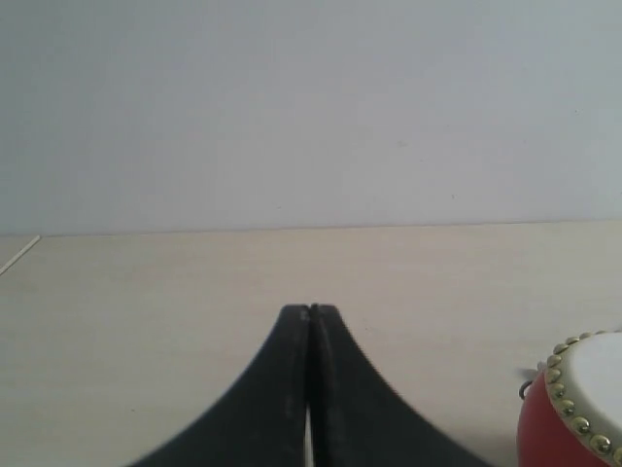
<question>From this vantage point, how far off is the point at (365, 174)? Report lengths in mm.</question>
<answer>669 millimeters</answer>
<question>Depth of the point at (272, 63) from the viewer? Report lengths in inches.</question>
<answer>23.4 inches</answer>
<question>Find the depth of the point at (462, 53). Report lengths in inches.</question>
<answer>23.8 inches</answer>
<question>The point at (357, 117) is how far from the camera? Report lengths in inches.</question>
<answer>24.8 inches</answer>
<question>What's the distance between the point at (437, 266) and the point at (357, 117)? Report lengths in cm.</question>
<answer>21.8 centimeters</answer>
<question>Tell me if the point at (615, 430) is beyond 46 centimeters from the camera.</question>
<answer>no</answer>
